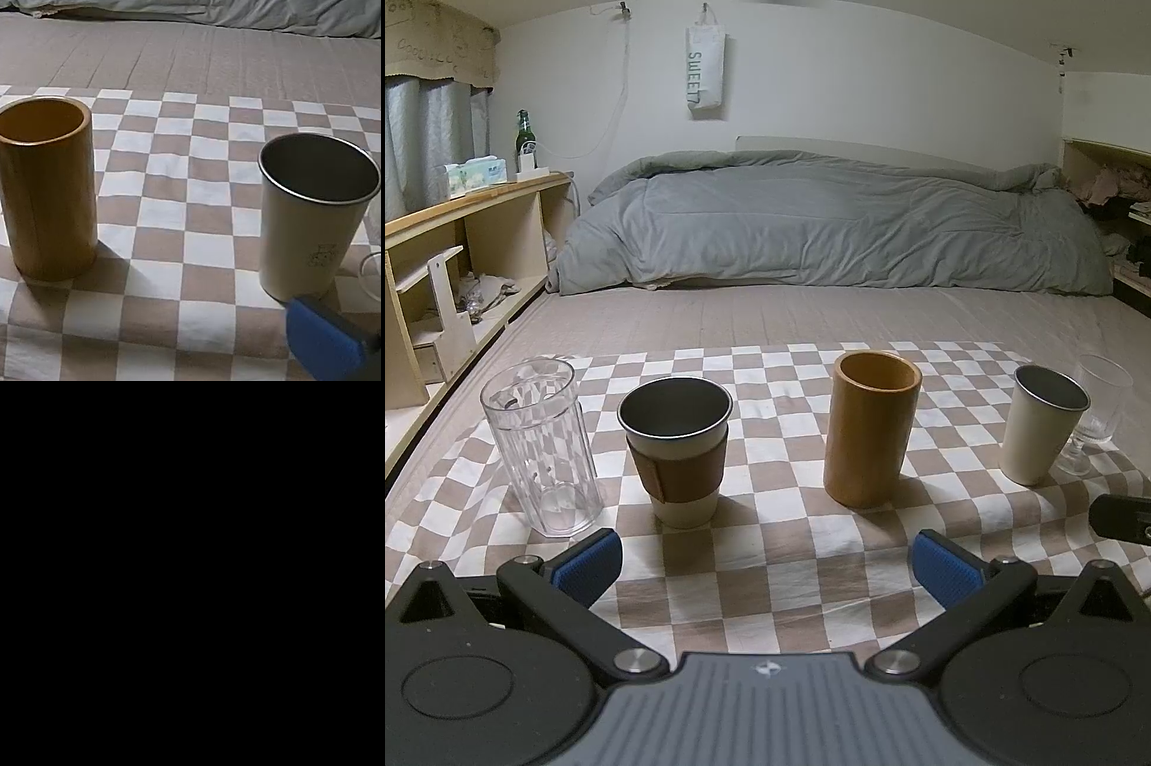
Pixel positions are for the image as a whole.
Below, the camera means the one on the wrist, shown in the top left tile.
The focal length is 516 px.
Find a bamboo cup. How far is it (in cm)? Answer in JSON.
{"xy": [45, 188], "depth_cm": 33.5}
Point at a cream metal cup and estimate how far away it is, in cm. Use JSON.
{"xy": [315, 222], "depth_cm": 29.8}
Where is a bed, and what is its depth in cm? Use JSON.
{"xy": [252, 60], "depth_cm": 95.1}
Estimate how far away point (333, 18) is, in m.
1.075
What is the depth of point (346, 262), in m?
0.377
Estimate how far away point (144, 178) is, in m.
0.487
